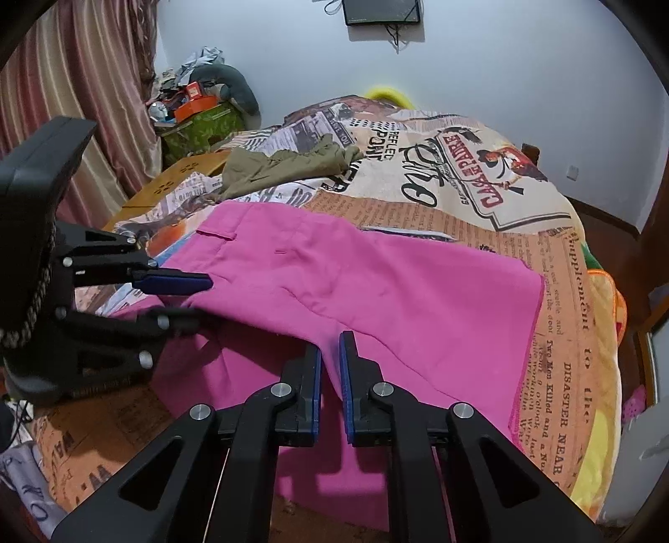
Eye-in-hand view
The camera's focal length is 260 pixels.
Q1. i need the depth for the point at (141, 101)
(Unit: millimeters)
A1. 1140 mm

Q2. Can you tell how far the point at (356, 415) is from the camera, in millimeters?
A2. 69 mm

Q3. Please tell me the depth of the point at (359, 181) as seen from the camera. (Unit: millimeters)
A3. 399 mm

Q4. In this picture, how far from the camera is the point at (420, 313), in millimeters?
A4. 183 mm

Q5. What's the distance from my viewpoint to the point at (192, 164), in millimeters?
A5. 813 mm

